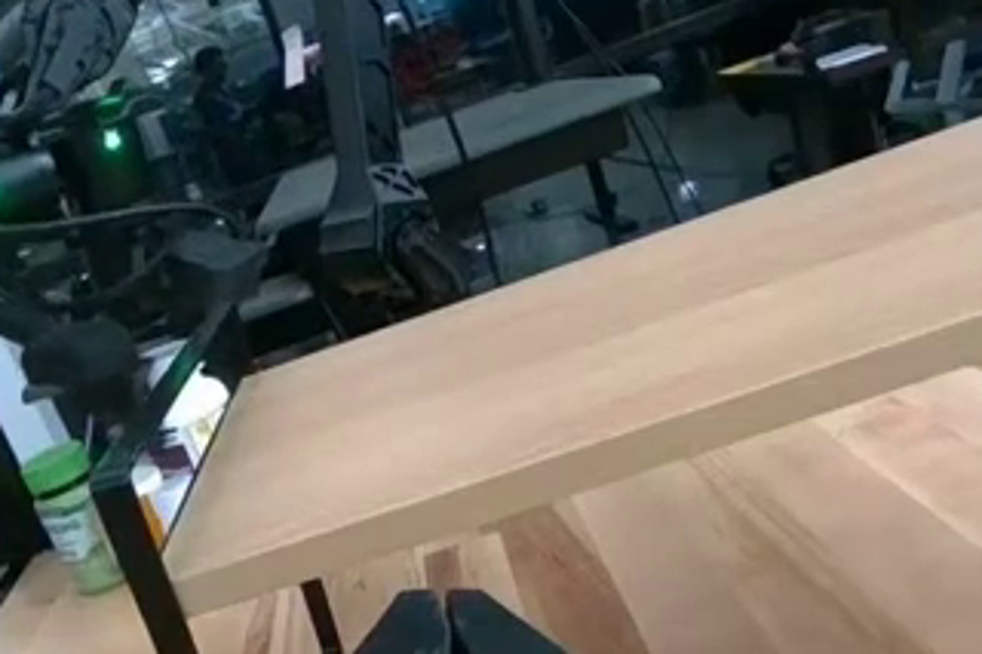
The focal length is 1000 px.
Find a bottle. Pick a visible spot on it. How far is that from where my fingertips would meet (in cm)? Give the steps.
Where the fingertips would meet: pixel (457, 628), depth ≈ 10.9 cm
Bottle: pixel (56, 468), depth ≈ 66.0 cm
Ahead = object depth - fingertip depth = 66.0 - 10.9 = 55.1 cm
Right of the fingertips ≈ -21.2 cm
Down from the fingertips ≈ -1.2 cm
Straight-line distance = √(ahead² + right² + down²) = √(55.1² + (-21.2)² + (-1.2)²) = 59.0 cm
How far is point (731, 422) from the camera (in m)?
0.24
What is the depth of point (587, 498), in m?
0.54
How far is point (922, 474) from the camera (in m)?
0.45
